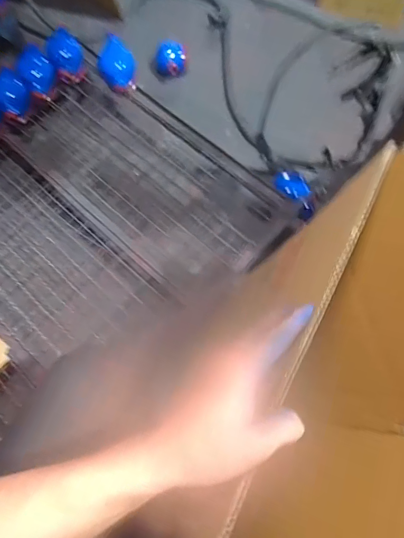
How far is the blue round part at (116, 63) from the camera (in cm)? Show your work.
Edge pixels: (115, 35), (115, 92)
Real size ≈ 12.9 cm
Size in pixels = 92 - 35 = 57 px
Focal length ≈ 390 px
Distance = focal length × real size / size in pixels = 390 × 12.9 / 57 = 88.3 cm
